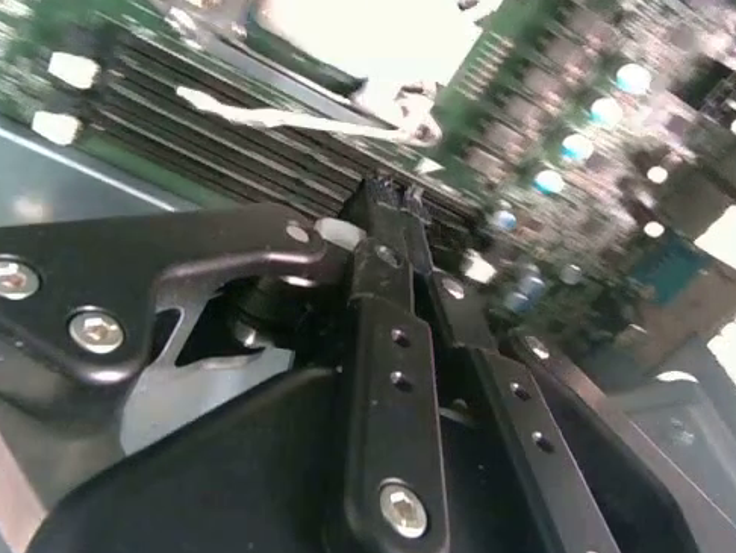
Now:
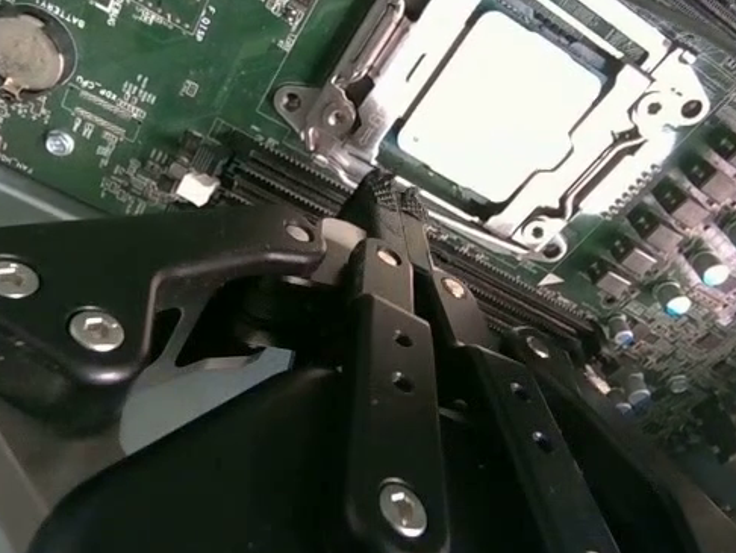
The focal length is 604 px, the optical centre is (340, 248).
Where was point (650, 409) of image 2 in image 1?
[550, 306]
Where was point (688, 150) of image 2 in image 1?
[531, 20]
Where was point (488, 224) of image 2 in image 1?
[358, 105]
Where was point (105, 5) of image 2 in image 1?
out of view
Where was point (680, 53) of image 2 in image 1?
out of view
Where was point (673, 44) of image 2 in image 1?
out of view
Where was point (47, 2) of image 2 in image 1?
out of view
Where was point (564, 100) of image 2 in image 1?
out of view
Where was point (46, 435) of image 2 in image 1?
on the gripper
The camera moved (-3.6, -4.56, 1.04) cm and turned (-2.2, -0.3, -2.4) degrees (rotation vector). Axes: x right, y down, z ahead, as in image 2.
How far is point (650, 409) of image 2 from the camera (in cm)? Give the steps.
In image 1: (550, 306)
Lens distortion: small
With the camera's turn undone = (550, 306) rotated by (2.2, 0.3, 2.4) degrees = (551, 292)
Parallax in y = 292 - 409 = -117 px
Pixels from centre = 292 - 248 = 44 px
Depth = (focal length * move down - pixels from centre * move ahead) / parallax = (604 * (-4.56) - 44 * 1.04) / (-117) = (-2754.24 - 45.76) / (-117) = -2800 / (-117) = 23.9 cm
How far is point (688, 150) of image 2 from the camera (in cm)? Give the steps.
In image 1: (531, 20)
Lens distortion: small
With the camera's turn undone = (531, 20) rotated by (2.2, 0.3, 2.4) degrees = (547, 1)
Parallax in y = 1 - 150 = -149 px
Pixels from centre = 1 - 248 = -247 px
Depth = (focal length * move down - pixels from centre * move ahead) / parallax = (604 * (-4.56) - (-247) * 1.04) / (-149) = (-2754.24 - (-256.88)) / (-149) = -2497.36 / (-149) = 16.8 cm
